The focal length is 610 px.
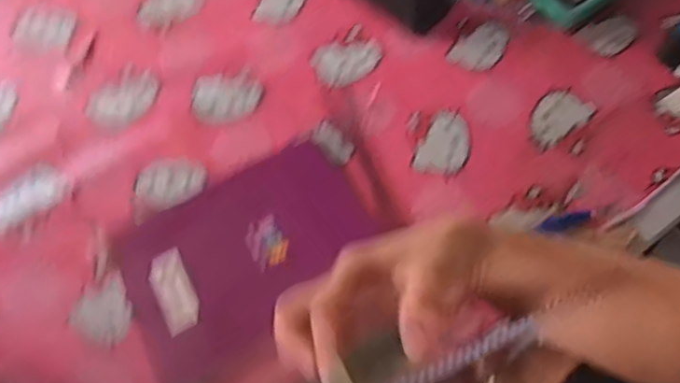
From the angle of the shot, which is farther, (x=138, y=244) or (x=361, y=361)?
(x=138, y=244)

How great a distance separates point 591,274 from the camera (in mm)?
387

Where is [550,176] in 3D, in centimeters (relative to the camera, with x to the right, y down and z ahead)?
(23.9, -1.8, 66.2)

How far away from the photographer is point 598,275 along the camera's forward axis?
386mm

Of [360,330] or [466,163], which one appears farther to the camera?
[466,163]

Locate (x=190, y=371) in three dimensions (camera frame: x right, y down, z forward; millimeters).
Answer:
(-138, 171, 612)

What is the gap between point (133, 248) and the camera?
0.68 meters

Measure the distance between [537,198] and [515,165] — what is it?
53 mm

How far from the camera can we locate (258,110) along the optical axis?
0.77 meters

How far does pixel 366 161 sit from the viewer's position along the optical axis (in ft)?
2.29

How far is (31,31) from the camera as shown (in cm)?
86.0

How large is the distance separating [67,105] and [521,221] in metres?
0.56

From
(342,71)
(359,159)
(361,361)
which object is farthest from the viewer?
(342,71)

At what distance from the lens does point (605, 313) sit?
388 mm

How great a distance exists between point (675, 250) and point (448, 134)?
77.4 centimetres

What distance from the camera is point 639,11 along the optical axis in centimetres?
73.7

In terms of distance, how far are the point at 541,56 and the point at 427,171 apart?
0.21 metres

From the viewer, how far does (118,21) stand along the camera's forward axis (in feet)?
2.82

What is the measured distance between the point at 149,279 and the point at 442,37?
448mm

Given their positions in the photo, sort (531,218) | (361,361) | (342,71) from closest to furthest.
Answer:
(361,361), (531,218), (342,71)

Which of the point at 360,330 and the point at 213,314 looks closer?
the point at 360,330

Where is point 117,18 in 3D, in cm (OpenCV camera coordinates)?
(-28.7, -22.9, 86.4)

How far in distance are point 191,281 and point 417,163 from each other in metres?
0.28
